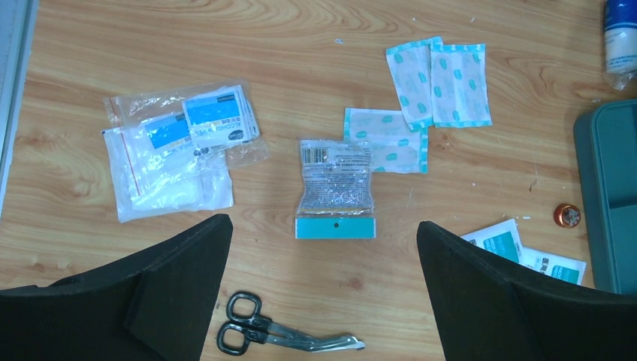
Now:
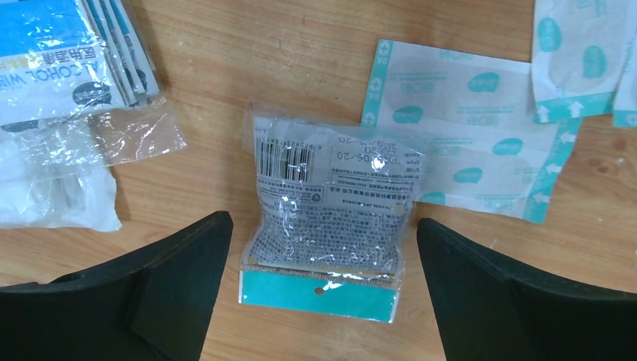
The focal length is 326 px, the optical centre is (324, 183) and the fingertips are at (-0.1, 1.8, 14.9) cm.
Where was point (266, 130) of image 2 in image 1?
[306, 144]
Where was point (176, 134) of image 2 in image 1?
[263, 154]
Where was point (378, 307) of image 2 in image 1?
[367, 230]
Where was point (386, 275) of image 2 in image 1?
[367, 209]
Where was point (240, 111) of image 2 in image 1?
[292, 141]
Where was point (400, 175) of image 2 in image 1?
[363, 155]
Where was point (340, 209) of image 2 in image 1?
[341, 174]
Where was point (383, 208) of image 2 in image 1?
[359, 170]
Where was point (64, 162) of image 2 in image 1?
[208, 171]
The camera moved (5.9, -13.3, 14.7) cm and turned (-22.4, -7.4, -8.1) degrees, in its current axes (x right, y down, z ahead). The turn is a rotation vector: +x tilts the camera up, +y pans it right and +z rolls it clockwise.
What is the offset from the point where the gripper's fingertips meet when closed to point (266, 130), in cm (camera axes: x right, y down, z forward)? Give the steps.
Match in image 1: (306, 144)
Lens distortion: small
Corrected for the turn = (306, 144) rotated by (22.4, 7.4, 8.1) degrees = (366, 1)
Disparity in y = 1 - 130 = -129 px
Pixels from centre = 1 - 183 = -182 px
Depth = (focal length * move down - pixels from centre * move ahead) / disparity = (326 * (-13.3) - (-182) * 14.7) / (-129) = (-4335.8 - (-2675.4)) / (-129) = -1660.4 / (-129) = 12.9 cm
Right of the camera = (x - centre x) * depth / focal length = (266 - 324) * 12.9 / 326 = -2.3 cm
Down from the camera = (y - centre y) * depth / focal length = (130 - 183) * 12.9 / 326 = -2.1 cm
Offset = (right, down, depth) - fingertips = (-2.3, -2.1, 12.9) - (-0.1, 1.8, 14.9) = (-2.2, -3.9, -2.0) cm
Between the fingers? no
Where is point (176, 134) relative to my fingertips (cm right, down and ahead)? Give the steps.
Match in image 1: (263, 154)
Lens distortion: small
Corrected for the turn = (263, 154) rotated by (22.4, 7.4, 8.1) degrees = (316, 9)
Disparity in x = 316 - 176 = 140 px
Pixels from centre = 316 - 324 = -8 px
Depth = (focal length * move right - pixels from centre * move ahead) / disparity = (326 * 5.9 - (-8) * 14.7) / 140 = (1923.4 - (-117.6)) / 140 = 2041 / 140 = 14.6 cm
Right of the camera = (x - centre x) * depth / focal length = (176 - 324) * 14.6 / 326 = -6.6 cm
Down from the camera = (y - centre y) * depth / focal length = (134 - 183) * 14.6 / 326 = -2.2 cm
Offset = (right, down, depth) - fingertips = (-6.6, -2.2, 14.6) - (-0.1, 1.8, 14.9) = (-6.5, -4.0, -0.3) cm
Between the fingers? no
